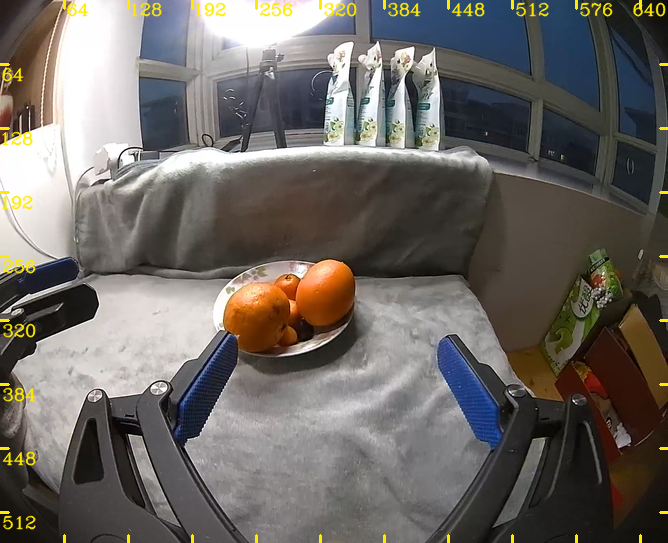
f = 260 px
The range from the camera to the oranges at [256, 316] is 8.7 inches.
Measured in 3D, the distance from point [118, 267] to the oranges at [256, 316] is 16.8 inches.
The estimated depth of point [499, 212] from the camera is 13.8 inches.
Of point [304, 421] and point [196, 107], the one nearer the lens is point [304, 421].
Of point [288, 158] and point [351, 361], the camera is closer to point [351, 361].
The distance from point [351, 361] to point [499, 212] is 12.7 inches.
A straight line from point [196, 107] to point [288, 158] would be 36.7 inches long.
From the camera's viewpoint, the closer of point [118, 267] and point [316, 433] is point [316, 433].
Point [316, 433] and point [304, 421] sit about 0.6 inches from each other.
